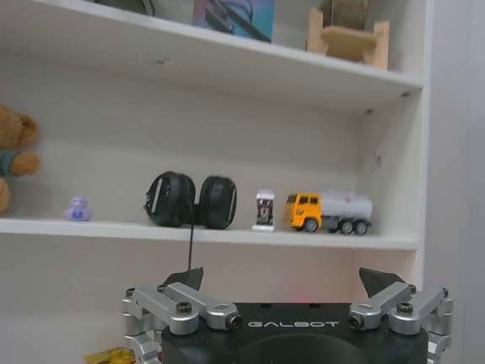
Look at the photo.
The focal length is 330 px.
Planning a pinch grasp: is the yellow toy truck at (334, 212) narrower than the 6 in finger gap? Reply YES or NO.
YES

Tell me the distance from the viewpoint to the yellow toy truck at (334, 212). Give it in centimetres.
I'd estimate 73.9 cm.

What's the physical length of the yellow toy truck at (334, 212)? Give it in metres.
Around 0.199 m long.

